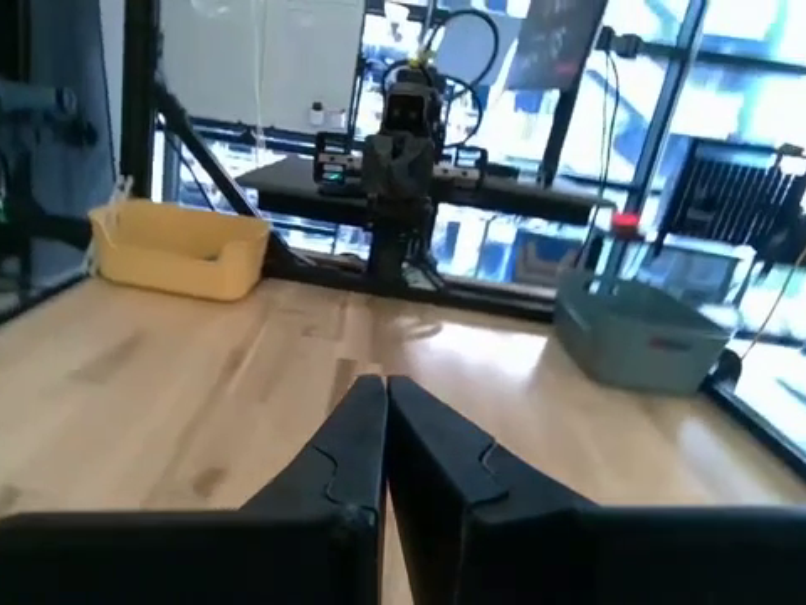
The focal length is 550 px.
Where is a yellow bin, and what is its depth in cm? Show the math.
Pixel: (205, 269)
Opposite edges: (94, 235), (261, 264)
Size in pixels = √((261 - 94)² + (264 - 235)²) = 169 px
Real size ≈ 19.5 cm
Distance from the camera = focal length × real size / size in pixels = 550 × 19.5 / 169 = 63.5 cm
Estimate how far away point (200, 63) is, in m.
3.204
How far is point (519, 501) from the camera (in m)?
0.060
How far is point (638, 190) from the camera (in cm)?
350.6
